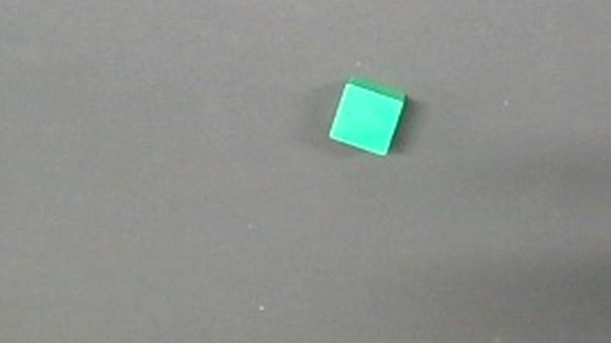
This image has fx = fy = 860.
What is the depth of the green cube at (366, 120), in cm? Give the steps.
True span ≈ 4.1 cm
Edge pixels: (358, 146), (378, 85)
Apparent span = √((378 - 358)² + (146 - 85)²) = 64 px
Depth = focal length · true span / apparent span = 860 · 4.1 / 64 = 55.1 cm
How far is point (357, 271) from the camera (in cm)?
57.2
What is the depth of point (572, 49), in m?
0.540
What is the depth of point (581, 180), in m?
0.557
